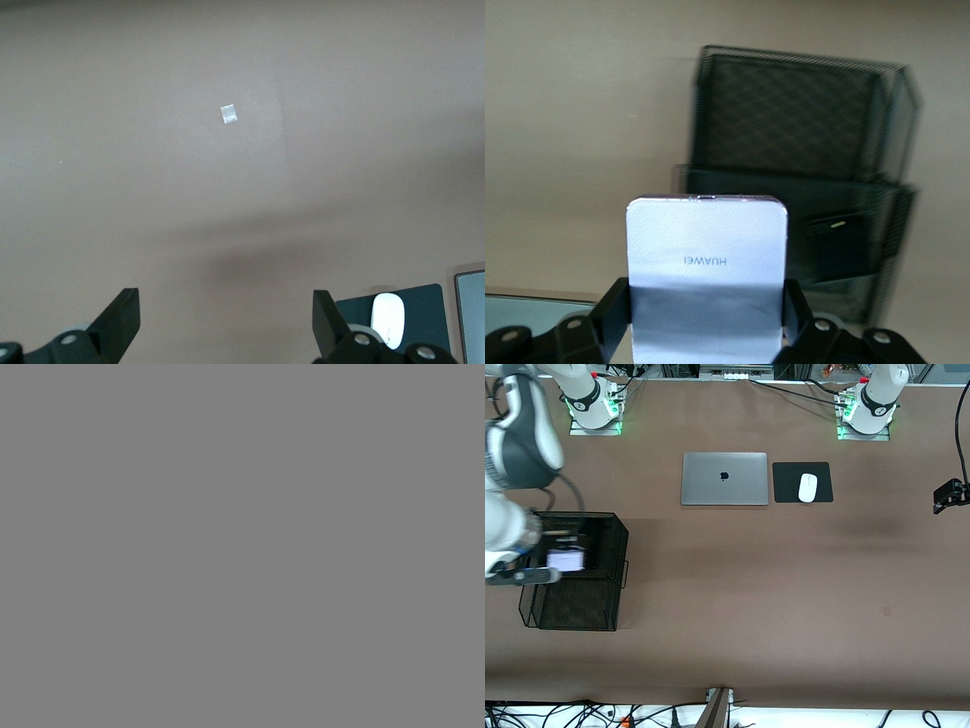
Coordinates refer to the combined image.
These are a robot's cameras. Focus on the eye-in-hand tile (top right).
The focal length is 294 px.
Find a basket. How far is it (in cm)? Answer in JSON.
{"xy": [788, 114], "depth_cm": 42.9}
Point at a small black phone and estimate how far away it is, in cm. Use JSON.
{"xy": [836, 246], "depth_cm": 33.9}
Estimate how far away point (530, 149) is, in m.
0.45
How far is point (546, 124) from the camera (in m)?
0.44
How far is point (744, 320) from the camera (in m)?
0.15
